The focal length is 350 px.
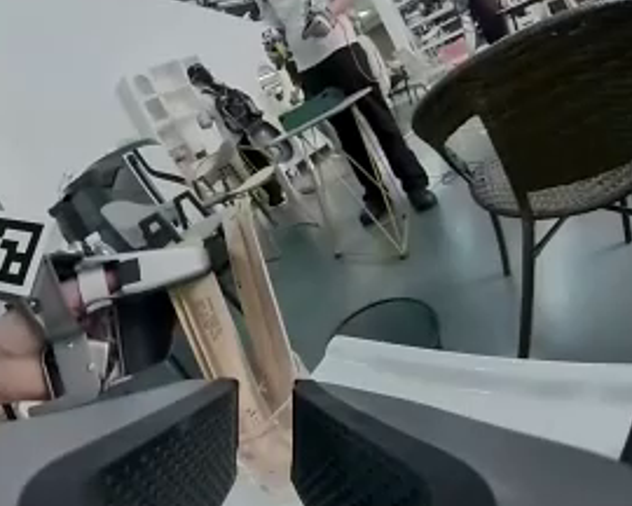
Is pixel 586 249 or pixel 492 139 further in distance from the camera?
pixel 586 249

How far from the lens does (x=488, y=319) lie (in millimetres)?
934

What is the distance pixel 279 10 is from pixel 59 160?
6.521ft

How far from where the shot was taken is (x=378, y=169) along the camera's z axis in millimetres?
1695

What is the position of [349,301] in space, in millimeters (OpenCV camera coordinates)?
(130, 183, 1355)

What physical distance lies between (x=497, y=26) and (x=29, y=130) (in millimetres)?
3938

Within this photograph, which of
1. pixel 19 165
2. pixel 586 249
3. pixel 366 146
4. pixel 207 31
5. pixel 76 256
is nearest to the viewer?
pixel 76 256

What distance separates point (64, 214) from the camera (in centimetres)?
198.8

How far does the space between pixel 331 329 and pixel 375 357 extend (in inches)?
36.81

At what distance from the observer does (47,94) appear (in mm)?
2170

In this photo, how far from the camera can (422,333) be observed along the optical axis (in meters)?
0.707

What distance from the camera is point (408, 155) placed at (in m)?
1.693

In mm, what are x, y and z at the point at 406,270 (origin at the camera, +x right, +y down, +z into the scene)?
(342, 69, 1347)

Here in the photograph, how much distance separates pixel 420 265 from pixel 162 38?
3401mm

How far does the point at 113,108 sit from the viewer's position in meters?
2.628

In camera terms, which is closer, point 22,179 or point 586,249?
point 586,249

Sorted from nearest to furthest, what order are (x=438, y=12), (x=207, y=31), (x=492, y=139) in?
(x=492, y=139)
(x=207, y=31)
(x=438, y=12)

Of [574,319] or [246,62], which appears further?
[246,62]

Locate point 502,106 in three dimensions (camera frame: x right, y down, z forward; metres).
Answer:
(0.282, -0.210, 0.477)

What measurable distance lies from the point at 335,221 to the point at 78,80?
2485 mm

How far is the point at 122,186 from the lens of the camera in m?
1.861

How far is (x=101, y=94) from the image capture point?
2.557 m

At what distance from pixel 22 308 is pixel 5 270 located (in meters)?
0.031
